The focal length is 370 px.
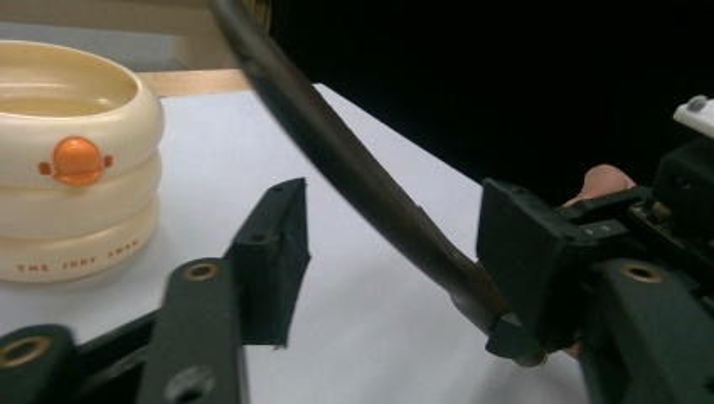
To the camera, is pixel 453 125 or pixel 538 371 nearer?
pixel 538 371

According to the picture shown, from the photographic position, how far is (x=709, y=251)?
0.503 ft

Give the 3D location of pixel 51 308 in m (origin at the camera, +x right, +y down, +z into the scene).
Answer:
(-0.159, 0.056, 0.189)

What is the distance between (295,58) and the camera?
1459 mm

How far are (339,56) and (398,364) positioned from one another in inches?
50.49

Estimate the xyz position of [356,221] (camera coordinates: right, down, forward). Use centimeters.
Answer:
(-0.1, 1.7, 33.4)

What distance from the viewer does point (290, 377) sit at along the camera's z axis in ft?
0.665

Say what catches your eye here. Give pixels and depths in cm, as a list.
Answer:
- comb [354, 169]: 8.5 cm
- cup [74, 169]: 15.7 cm

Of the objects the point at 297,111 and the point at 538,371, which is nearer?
the point at 297,111

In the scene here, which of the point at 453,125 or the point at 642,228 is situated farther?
the point at 453,125

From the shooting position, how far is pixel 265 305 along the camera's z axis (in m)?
0.075

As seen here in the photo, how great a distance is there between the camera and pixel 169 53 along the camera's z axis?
2016mm

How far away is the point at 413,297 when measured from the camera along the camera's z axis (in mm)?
283

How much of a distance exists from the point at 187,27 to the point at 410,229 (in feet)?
5.749

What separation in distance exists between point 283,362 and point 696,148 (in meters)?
0.224

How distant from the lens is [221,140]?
0.364m

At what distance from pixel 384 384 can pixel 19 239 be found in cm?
20.5

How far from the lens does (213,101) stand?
0.419 meters
